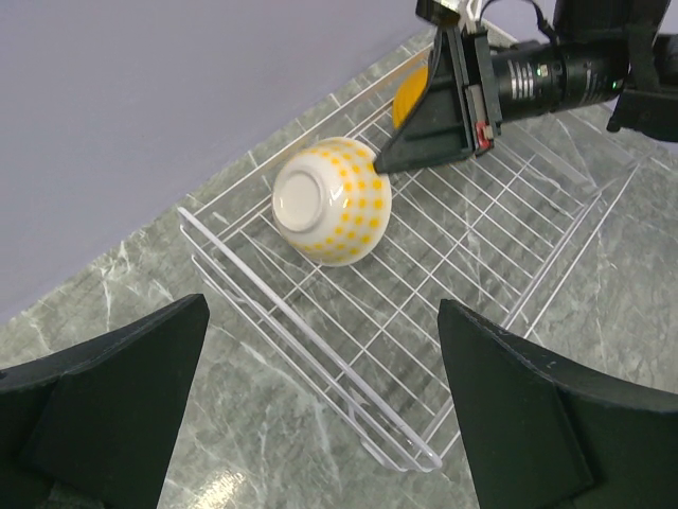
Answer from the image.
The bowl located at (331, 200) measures 10 cm across.
